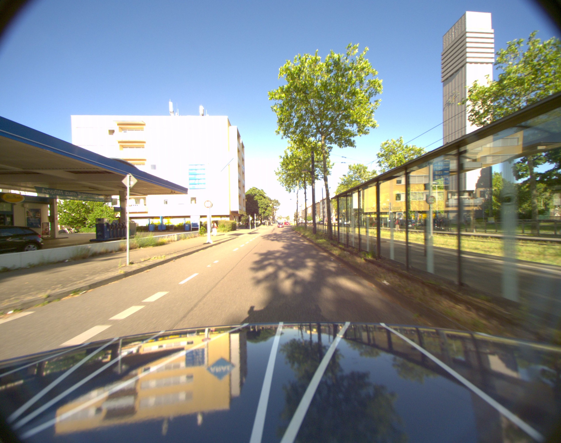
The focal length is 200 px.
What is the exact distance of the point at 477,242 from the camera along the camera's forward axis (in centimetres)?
1172

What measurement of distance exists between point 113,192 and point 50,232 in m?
6.29

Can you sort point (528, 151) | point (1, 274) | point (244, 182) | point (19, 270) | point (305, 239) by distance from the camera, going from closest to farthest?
point (528, 151), point (1, 274), point (19, 270), point (305, 239), point (244, 182)

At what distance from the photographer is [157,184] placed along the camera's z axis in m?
16.2

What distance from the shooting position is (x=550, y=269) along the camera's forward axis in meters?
5.60

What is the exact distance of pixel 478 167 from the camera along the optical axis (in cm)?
426

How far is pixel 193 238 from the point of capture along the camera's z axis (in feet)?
61.4

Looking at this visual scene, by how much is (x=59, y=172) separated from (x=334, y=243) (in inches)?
640

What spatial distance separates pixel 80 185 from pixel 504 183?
2269cm

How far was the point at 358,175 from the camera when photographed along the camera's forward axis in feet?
115

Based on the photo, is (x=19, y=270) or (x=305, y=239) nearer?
(x=19, y=270)

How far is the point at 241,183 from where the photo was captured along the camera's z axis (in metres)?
39.8

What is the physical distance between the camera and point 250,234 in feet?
91.9

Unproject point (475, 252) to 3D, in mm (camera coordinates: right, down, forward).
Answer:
(8524, 1259, 8644)

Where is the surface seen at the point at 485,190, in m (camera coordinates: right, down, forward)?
(38.97, -6.28, 37.59)

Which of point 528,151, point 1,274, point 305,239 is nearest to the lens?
point 528,151

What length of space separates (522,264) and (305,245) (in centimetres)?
910

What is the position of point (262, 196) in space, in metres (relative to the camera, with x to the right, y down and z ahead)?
(-6.80, -9.63, 68.68)

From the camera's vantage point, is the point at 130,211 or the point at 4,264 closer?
the point at 4,264

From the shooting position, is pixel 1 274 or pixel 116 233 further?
pixel 116 233

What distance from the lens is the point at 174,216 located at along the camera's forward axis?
116 feet

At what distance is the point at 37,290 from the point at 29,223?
20.0 meters

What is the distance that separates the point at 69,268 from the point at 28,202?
1737 cm
